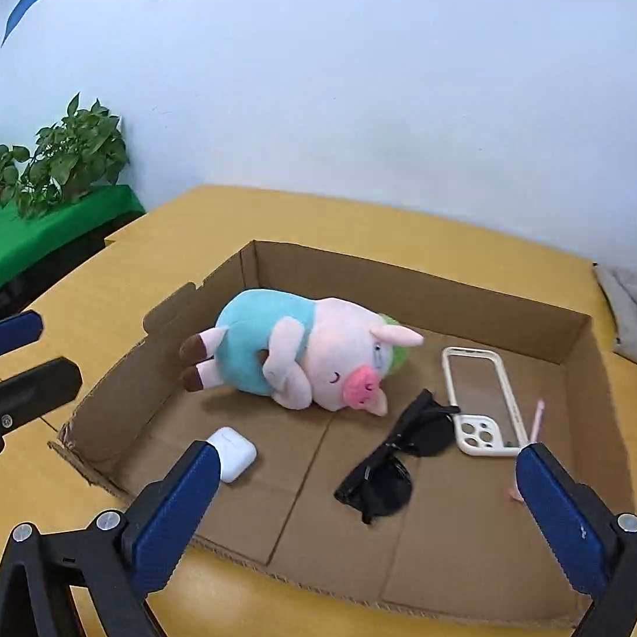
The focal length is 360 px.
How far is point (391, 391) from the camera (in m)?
0.38
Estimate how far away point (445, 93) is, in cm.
64.3
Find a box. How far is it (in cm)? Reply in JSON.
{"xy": [465, 552], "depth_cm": 25.3}
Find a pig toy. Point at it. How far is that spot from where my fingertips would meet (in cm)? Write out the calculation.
Where the fingertips would meet: pixel (369, 439), depth ~ 12.9 cm
Pig toy: pixel (293, 349), depth ~ 29.8 cm
Ahead = object depth - fingertip depth = 29.8 - 12.9 = 16.9 cm
Right of the fingertips ~ -6.2 cm
Down from the fingertips ~ -2.9 cm
Total distance = sqrt(ahead**2 + right**2 + down**2) = sqrt(16.9**2 + (-6.2)**2 + (-2.9)**2) = 18.2 cm
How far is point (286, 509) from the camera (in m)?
0.27
